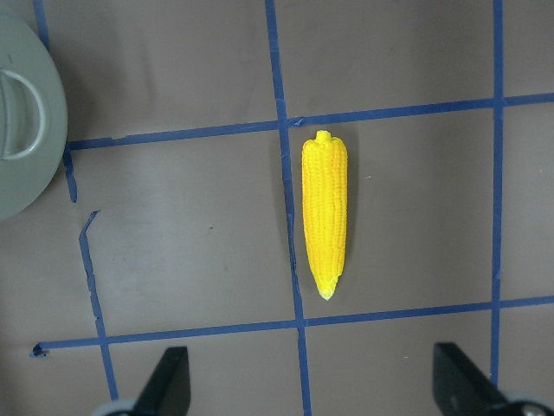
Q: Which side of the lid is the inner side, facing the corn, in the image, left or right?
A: right
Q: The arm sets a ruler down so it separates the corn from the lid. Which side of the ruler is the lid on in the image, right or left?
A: left
